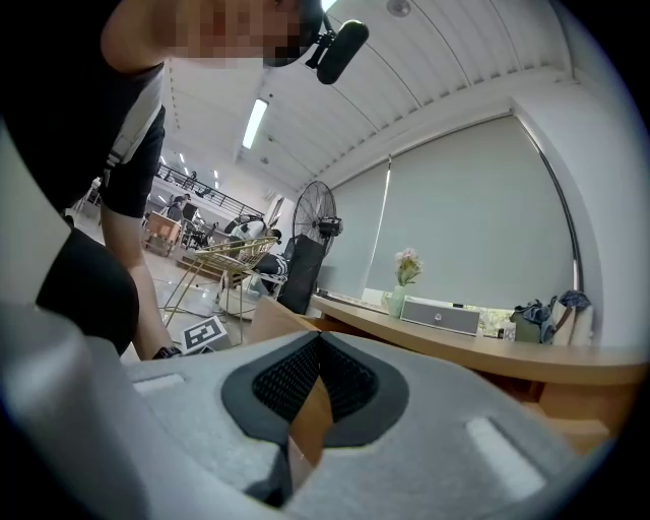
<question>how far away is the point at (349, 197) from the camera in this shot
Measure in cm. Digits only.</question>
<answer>216.8</answer>
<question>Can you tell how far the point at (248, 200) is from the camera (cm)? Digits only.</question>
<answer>388.0</answer>
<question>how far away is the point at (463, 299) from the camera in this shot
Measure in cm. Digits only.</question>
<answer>80.8</answer>
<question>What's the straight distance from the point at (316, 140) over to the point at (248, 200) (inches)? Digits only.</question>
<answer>104.6</answer>
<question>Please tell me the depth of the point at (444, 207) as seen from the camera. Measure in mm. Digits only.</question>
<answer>1089</answer>
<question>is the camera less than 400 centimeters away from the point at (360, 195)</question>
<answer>Yes</answer>
